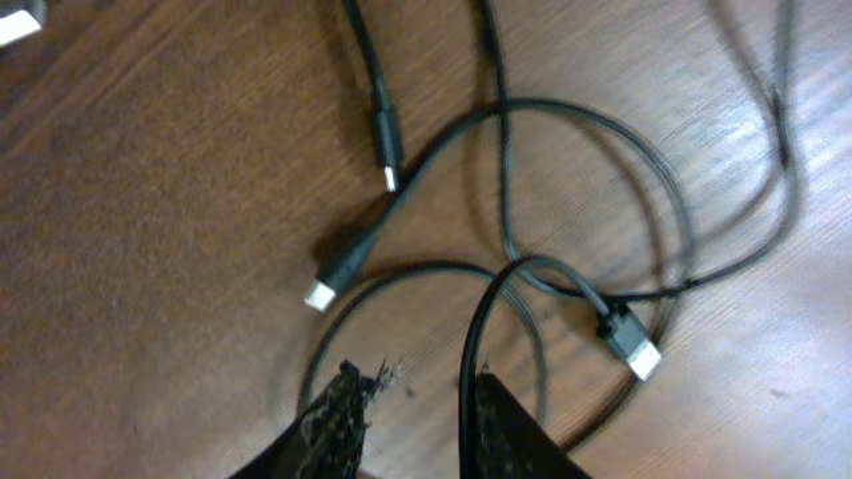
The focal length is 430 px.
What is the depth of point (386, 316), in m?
0.15
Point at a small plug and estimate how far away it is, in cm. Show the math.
Pixel: (622, 331)
Endpoints: (615, 354), (646, 328)
Span in pixels = √((646 - 615)² + (354 - 328)²) = 40 px
True span ≈ 1.5 cm
Distance = focal length × true span / span in pixels = 430 × 1.5 / 40 = 16.1 cm
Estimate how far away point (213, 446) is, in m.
0.15
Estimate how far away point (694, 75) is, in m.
0.14
